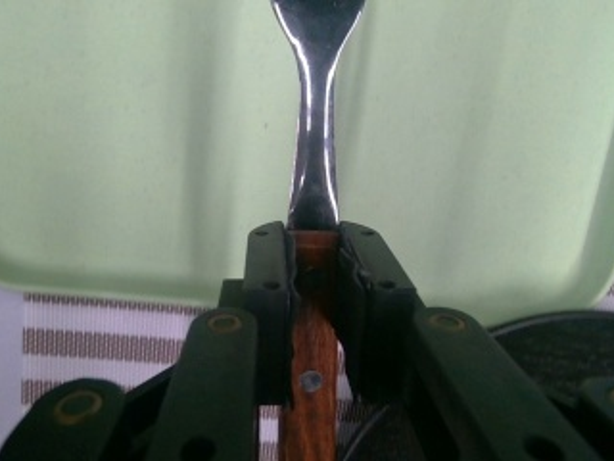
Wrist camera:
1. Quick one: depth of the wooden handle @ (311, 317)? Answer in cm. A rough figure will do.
9 cm
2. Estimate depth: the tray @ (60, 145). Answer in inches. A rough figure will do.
6 in
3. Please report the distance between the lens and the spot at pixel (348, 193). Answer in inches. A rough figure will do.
7 in
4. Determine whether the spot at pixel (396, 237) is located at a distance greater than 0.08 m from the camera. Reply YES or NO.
YES
